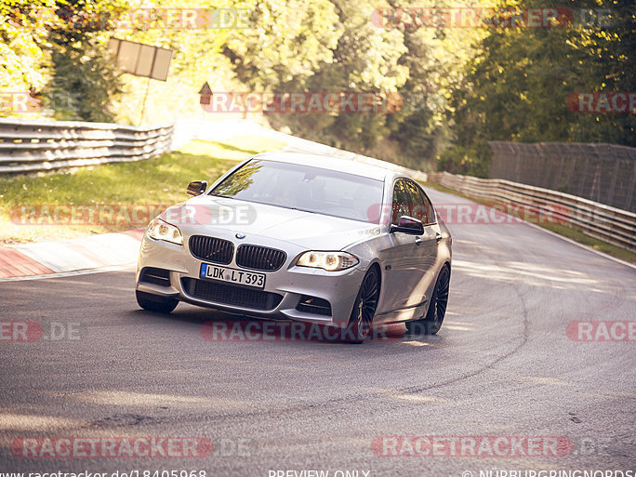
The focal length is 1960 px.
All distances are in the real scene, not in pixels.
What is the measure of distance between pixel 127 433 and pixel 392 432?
1968 mm

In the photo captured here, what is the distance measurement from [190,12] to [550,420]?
63.9m

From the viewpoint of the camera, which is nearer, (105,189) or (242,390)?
(242,390)

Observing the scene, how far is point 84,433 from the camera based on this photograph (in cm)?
987

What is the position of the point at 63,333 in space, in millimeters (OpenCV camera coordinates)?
(-1970, 735, 15181)

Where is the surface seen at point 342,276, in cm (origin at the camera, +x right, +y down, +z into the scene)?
(21, 32, 1633)

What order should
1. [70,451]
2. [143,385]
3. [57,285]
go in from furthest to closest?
[57,285] > [143,385] > [70,451]

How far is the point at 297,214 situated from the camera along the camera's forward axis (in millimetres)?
17859

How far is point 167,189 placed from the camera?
155 feet

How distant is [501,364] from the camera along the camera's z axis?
17.5m

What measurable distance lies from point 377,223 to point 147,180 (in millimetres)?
31139

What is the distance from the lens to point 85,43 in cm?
6328

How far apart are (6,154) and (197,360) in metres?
20.0

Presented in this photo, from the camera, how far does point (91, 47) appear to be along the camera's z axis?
214 ft

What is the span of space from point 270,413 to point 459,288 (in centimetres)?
1727

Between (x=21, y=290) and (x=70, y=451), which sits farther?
(x=21, y=290)

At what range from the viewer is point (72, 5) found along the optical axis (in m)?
53.6

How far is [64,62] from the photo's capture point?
60.9 meters

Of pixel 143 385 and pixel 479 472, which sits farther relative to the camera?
pixel 143 385

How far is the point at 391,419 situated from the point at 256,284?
4.27m

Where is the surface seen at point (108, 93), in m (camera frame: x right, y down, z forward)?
(-7.38, -5.11, 69.00)

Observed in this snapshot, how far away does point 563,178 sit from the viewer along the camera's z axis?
248ft

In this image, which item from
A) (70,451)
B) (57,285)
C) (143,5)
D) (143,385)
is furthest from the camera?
(143,5)
